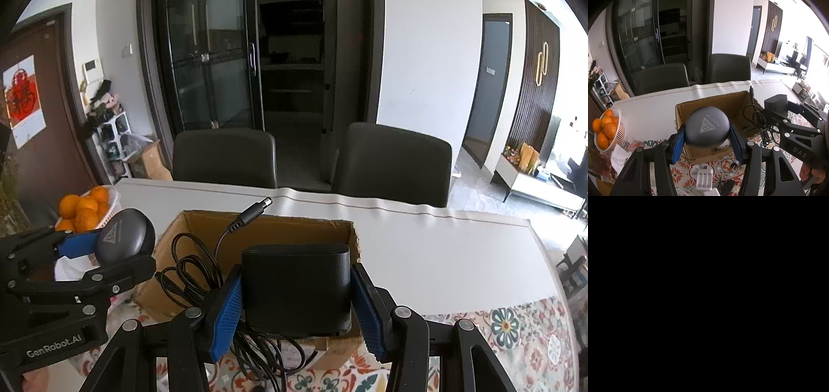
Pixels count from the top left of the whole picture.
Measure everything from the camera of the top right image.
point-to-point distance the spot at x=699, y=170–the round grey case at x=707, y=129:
0.234 meters
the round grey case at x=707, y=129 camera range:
0.099 meters
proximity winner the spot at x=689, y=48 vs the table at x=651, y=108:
the table at x=651, y=108
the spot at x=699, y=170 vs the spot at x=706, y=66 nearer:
the spot at x=699, y=170
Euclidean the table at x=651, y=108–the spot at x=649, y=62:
1.135 meters
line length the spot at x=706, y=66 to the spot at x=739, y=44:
0.649 meters
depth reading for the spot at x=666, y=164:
0.051 meters
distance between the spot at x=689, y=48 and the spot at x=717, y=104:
1.364 meters
